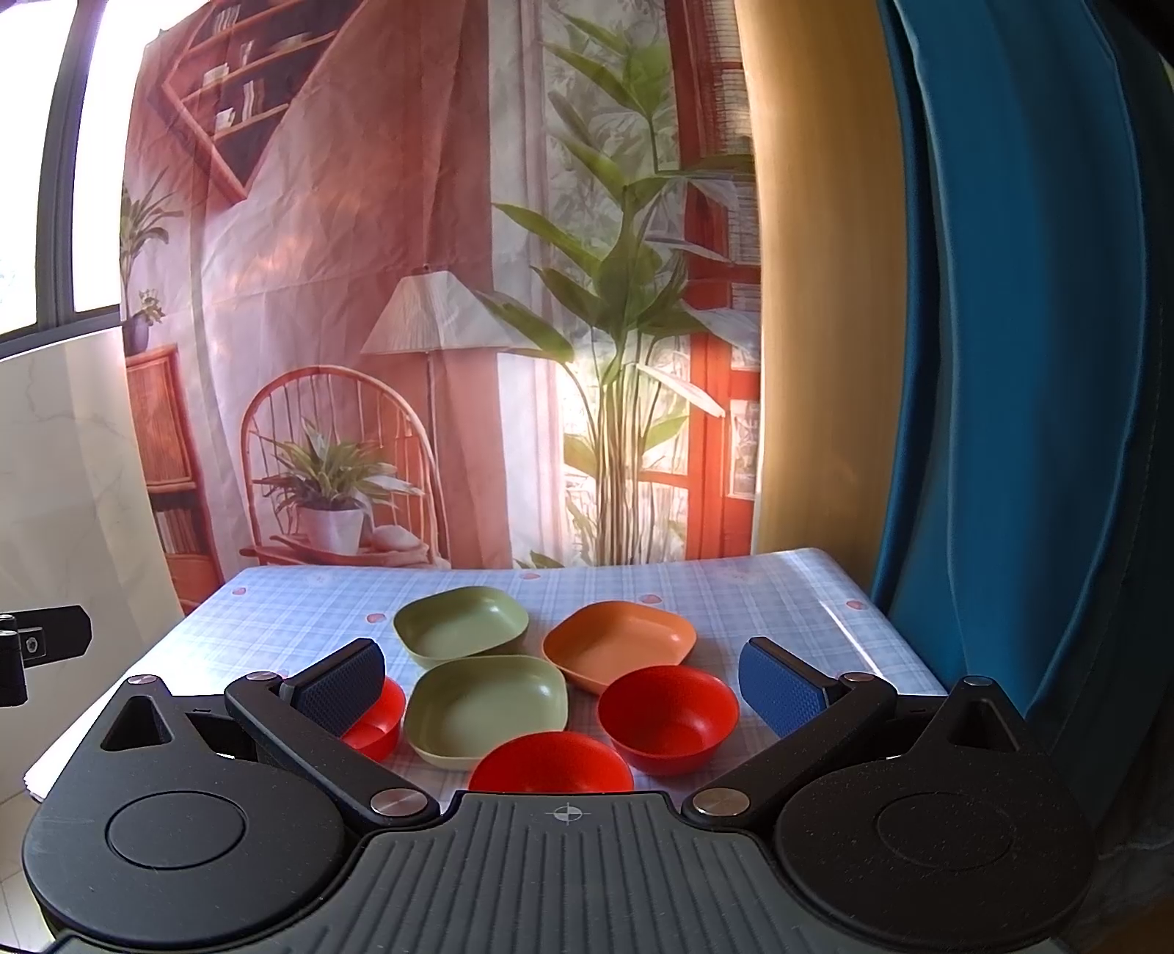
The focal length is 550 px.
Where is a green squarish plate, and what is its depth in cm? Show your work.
Position in the image: (467, 621)
Edges: (398, 636), (526, 612)
Apparent span = √((526 − 398)² + (636 − 612)²) = 130 px
Actual span ≈ 15.2 cm
Depth = focal length × actual span ÷ apparent span = 550 × 15.2 ÷ 130 = 64.3 cm
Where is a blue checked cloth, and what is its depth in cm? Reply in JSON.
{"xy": [275, 617], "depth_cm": 68.0}
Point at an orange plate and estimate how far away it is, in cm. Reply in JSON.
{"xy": [609, 641], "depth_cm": 61.2}
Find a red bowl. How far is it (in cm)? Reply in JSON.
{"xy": [540, 763], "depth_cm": 39.4}
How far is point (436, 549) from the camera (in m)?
0.935
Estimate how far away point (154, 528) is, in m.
1.036
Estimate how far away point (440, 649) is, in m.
0.611
